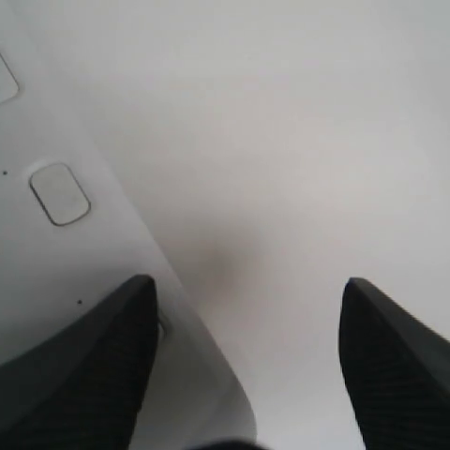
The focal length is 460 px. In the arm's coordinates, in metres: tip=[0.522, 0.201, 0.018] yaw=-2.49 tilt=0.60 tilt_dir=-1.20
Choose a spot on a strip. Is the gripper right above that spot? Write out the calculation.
Strip: at (29, 282)
Going straight down, the gripper lands at: (227, 327)
Offset right in the picture ≈ -0.056 m
Offset up in the picture ≈ 0.012 m
Picture right, in the arm's axes = (cos(yaw), sin(yaw)) = (cos(-2.49), sin(-2.49)) = (-0.795, -0.606)
Picture up, in the arm's axes = (-sin(yaw), cos(yaw)) = (0.606, -0.795)
Move = offset right * picture right + offset up * picture up = -0.056 * (-0.795, -0.606) + 0.012 * (0.606, -0.795) = (0.052, 0.024) m
Goal = tip + move = (0.522, 0.201) + (0.052, 0.024) = (0.574, 0.225) m
Length of the move = sqrt(0.052^2 + 0.024^2) = 0.057 m
Lined up (within 0.02 m)? 0.057 >= 0.02, so no
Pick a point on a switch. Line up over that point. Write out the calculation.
Switch: at (61, 194)
Going straight down, the gripper lands at: (227, 327)
Offset right in the picture ≈ -0.051 m
Offset up in the picture ≈ 0.036 m
Picture right, in the arm's axes = (cos(yaw), sin(yaw)) = (cos(-2.49), sin(-2.49)) = (-0.795, -0.606)
Picture up, in the arm's axes = (-sin(yaw), cos(yaw)) = (0.606, -0.795)
Move = offset right * picture right + offset up * picture up = -0.051 * (-0.795, -0.606) + 0.036 * (0.606, -0.795) = (0.062, 0.002) m
Goal = tip + move = (0.522, 0.201) + (0.062, 0.002) = (0.584, 0.203) m
Length of the move = sqrt(0.062^2 + 0.002^2) = 0.062 m
Already lined up (within 0.02 m)? 0.062 >= 0.02, so no
